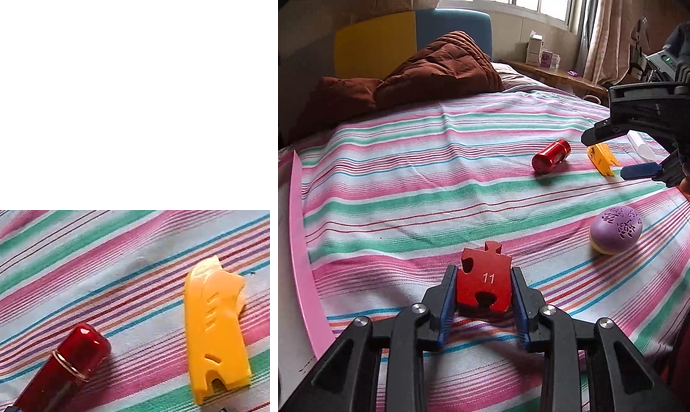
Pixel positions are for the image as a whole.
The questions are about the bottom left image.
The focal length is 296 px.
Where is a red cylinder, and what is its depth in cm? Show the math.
Location: (65, 378)
Opposite edges: (44, 364), (77, 393)
Apparent size = √((77 − 44)² + (393 − 364)²) = 44 px
Real size ≈ 2.4 cm
Depth = focal length × real size ÷ apparent size = 296 × 2.4 ÷ 44 = 16.1 cm
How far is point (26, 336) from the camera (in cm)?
20.1
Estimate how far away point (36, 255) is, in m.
0.230
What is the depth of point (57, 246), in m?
0.223
